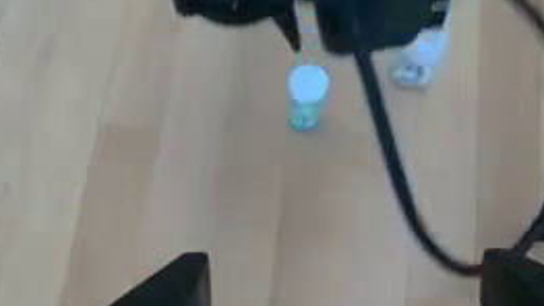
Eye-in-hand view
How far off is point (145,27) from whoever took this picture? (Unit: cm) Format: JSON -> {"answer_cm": 53.2}
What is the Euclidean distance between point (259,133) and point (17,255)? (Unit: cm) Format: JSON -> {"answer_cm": 19.2}
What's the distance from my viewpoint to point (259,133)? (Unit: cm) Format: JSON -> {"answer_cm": 50.1}
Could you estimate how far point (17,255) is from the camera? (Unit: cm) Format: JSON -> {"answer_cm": 46.8}
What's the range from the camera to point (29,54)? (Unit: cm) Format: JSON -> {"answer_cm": 52.2}
